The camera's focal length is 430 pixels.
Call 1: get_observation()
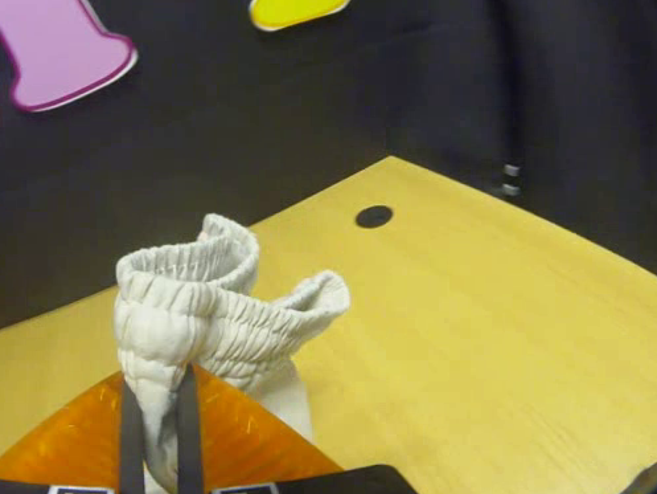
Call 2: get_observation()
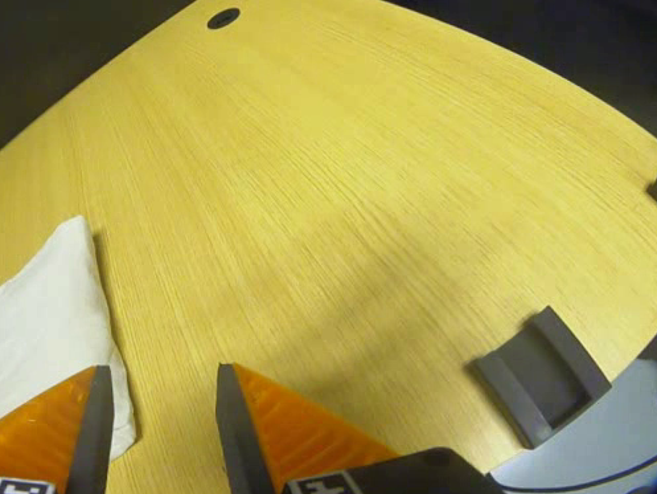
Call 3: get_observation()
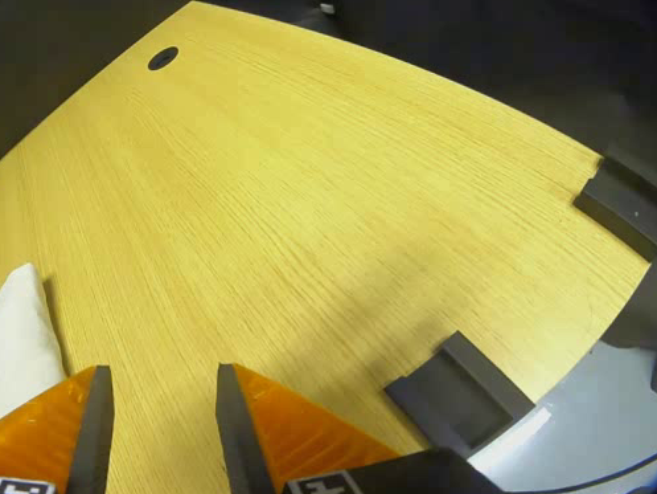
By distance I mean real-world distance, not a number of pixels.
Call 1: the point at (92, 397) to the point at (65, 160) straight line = 463 millimeters
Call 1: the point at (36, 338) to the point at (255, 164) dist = 486 millimeters
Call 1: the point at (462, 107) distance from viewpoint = 812 millimeters
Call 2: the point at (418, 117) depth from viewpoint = 348 millimeters
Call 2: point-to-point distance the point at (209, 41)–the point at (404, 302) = 516 millimeters
